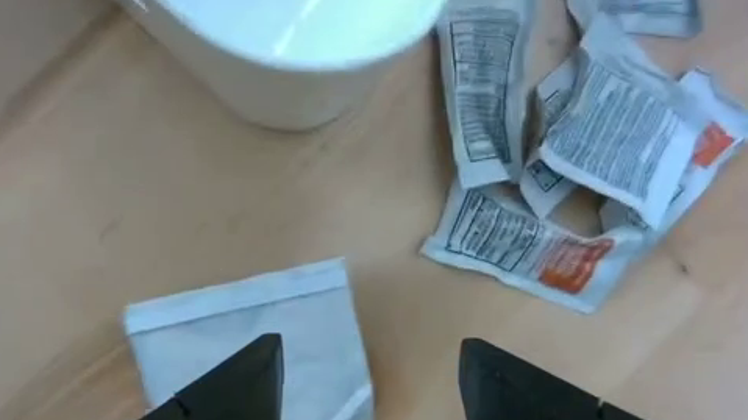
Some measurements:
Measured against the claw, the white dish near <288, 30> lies left.
